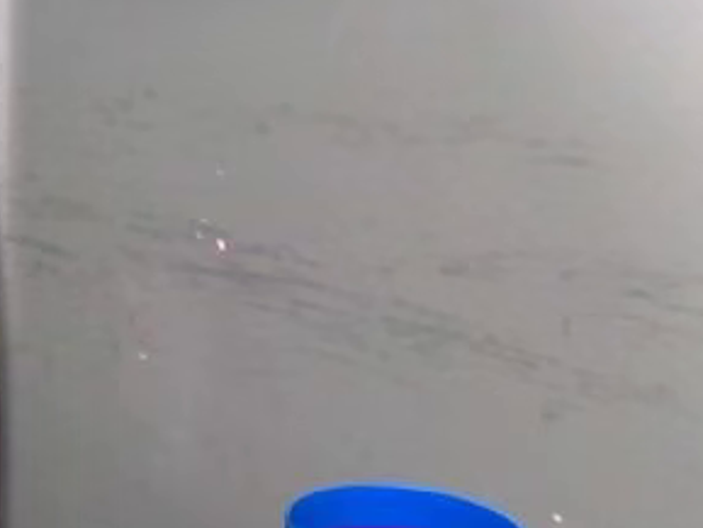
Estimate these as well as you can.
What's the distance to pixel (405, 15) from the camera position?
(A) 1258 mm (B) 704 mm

(B)

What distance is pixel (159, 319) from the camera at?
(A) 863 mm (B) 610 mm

(A)

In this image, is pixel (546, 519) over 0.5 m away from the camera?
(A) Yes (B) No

(A)

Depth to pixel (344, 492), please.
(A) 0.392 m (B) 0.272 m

(B)

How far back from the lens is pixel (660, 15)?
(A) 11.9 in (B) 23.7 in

(B)

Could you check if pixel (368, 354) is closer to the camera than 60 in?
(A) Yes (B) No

(A)

